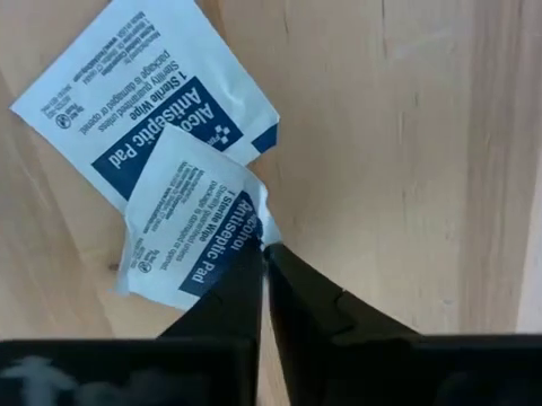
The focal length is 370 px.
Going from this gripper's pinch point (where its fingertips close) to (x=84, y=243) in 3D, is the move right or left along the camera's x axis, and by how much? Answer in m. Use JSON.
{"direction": "left", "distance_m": 0.051}

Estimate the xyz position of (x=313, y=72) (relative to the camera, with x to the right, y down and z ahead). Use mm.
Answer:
(9, -29, 83)

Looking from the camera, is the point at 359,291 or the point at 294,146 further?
the point at 359,291

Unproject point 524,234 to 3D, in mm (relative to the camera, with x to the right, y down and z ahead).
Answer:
(69, 9, 107)

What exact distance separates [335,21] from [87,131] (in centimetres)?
6.1

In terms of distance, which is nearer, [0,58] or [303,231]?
[0,58]

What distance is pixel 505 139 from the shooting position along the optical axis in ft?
0.311

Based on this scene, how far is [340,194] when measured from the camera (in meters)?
0.097

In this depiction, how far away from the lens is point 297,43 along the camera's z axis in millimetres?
80

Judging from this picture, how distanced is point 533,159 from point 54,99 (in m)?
0.117

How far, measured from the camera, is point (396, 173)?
96mm

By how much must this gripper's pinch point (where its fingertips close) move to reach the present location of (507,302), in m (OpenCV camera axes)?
(0.072, 0.012, 0.008)

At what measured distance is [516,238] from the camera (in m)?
0.108

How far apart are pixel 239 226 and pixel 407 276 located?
0.052 meters

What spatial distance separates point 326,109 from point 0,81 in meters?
0.075

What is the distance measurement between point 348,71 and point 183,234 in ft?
0.187

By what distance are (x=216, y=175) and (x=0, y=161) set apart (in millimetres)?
54

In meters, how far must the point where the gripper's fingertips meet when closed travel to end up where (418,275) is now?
0.043

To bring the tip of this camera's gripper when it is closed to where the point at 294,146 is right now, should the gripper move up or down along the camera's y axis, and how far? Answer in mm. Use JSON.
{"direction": "up", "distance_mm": 32}

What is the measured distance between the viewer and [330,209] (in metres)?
0.099

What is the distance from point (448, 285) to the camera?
0.373ft

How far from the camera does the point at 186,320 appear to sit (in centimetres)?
6.2

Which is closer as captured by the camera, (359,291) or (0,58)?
(0,58)

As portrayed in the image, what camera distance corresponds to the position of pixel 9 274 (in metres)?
0.100

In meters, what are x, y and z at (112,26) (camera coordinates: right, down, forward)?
(-0.033, -0.037, 0.074)
